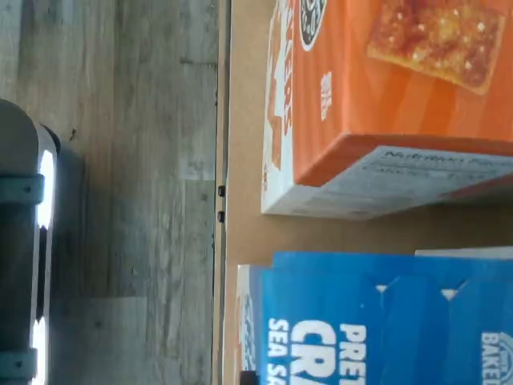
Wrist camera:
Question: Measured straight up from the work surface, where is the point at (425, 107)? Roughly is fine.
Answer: Approximately 21 cm.

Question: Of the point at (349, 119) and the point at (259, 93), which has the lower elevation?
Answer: The point at (259, 93).

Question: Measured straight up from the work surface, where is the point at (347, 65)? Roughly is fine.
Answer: Approximately 21 cm.

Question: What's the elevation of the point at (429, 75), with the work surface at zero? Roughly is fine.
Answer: Approximately 21 cm.

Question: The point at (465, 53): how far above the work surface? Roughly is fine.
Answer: Approximately 21 cm.

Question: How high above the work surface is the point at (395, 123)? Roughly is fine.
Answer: Approximately 21 cm.

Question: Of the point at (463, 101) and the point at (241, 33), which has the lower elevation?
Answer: The point at (241, 33).

